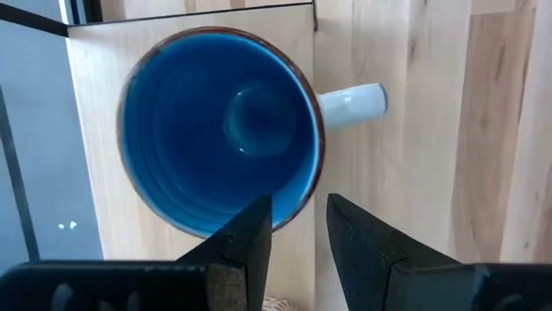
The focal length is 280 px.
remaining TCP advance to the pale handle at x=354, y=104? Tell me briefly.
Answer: Roughly 2.3 cm.
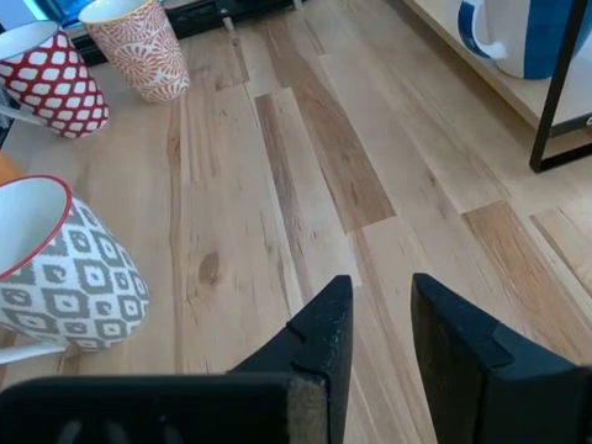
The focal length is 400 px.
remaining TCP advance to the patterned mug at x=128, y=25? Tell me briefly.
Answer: Roughly 36.1 cm.
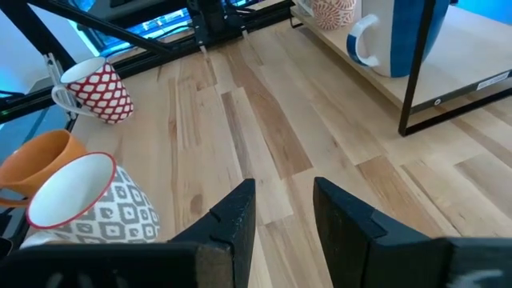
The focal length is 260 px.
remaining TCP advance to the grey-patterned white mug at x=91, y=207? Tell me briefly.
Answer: Roughly 9.2 cm.
